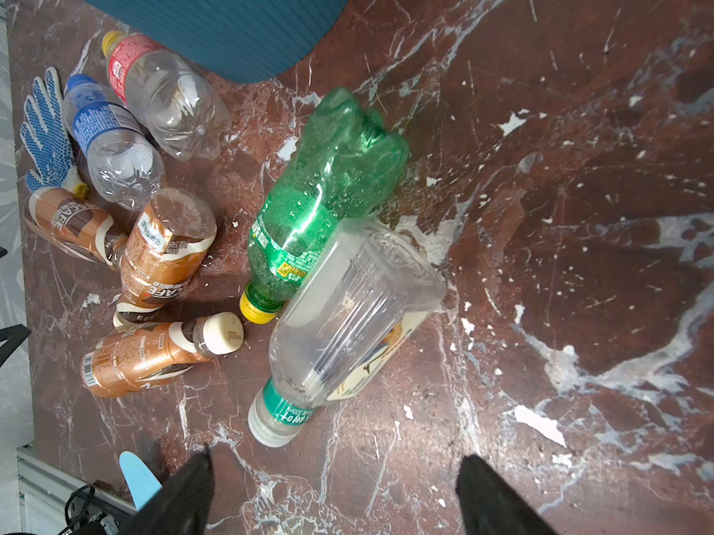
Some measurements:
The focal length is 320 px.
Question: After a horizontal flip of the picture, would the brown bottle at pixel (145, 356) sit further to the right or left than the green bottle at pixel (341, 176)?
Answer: Right

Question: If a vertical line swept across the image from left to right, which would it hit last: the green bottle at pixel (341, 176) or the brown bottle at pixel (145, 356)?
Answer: The green bottle

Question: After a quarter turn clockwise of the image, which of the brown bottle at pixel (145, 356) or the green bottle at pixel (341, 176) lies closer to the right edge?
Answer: The green bottle

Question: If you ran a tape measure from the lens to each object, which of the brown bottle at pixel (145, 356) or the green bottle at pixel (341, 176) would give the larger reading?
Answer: The brown bottle

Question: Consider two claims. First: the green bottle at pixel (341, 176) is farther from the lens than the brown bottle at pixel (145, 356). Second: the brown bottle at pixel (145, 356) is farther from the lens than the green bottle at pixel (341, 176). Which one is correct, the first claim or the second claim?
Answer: The second claim

